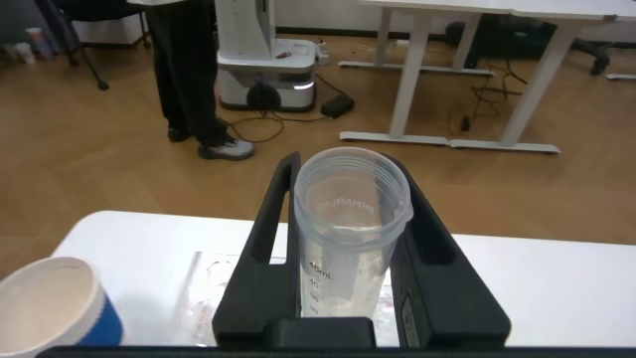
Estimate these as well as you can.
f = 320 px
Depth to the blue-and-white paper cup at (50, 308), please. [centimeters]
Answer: 23.5 cm.
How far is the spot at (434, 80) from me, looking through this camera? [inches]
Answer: Looks like 91.9 in.
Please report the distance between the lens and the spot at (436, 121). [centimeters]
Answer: It's 192.1 cm away.
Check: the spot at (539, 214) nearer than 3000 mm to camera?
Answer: Yes
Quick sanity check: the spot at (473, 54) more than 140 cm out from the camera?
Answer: Yes
